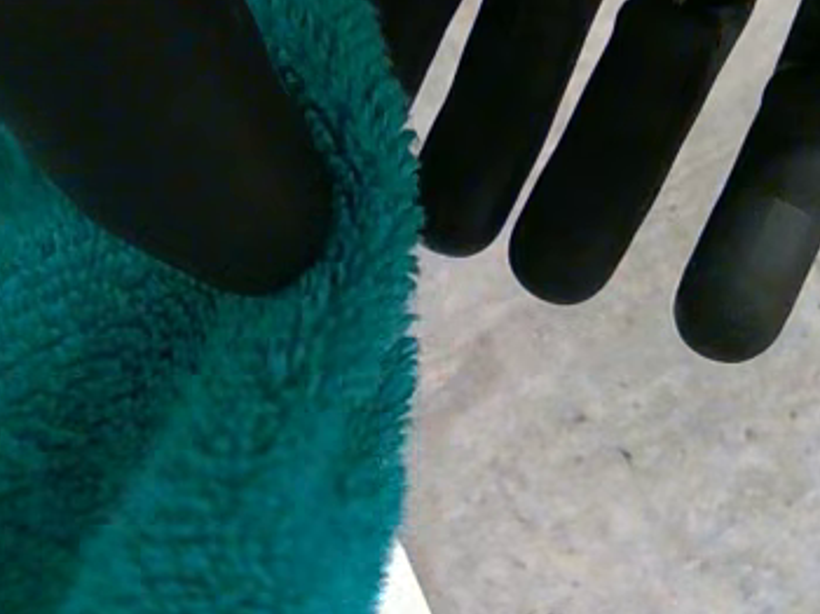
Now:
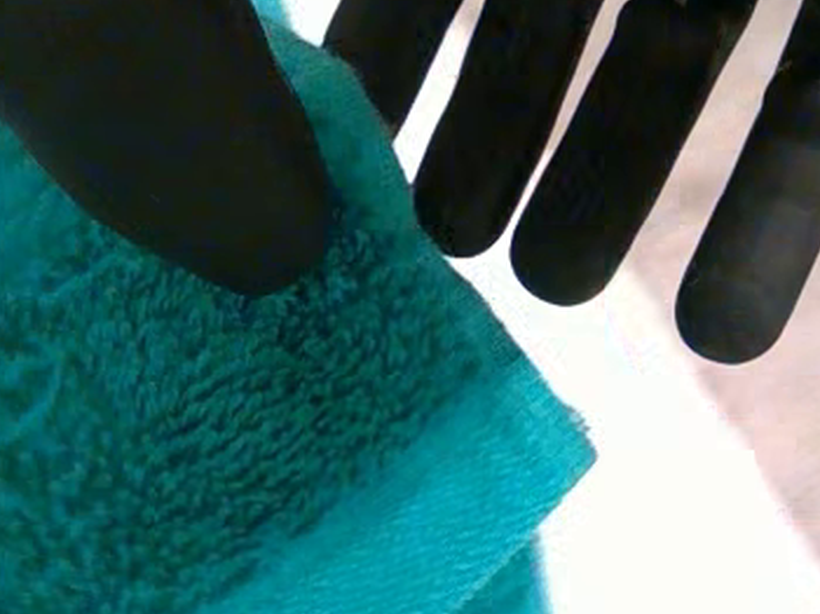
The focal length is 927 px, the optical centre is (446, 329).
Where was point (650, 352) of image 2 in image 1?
out of view
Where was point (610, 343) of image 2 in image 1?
out of view
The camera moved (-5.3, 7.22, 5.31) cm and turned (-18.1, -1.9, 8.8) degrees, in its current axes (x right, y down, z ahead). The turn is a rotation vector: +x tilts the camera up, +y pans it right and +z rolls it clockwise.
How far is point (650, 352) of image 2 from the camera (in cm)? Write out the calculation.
Match in image 1: out of view, so can't triangulate
Depth by eye ≈ 55.0 cm
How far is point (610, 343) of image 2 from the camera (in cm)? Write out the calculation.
Match in image 1: out of view, so can't triangulate
Depth by eye ≈ 51.1 cm
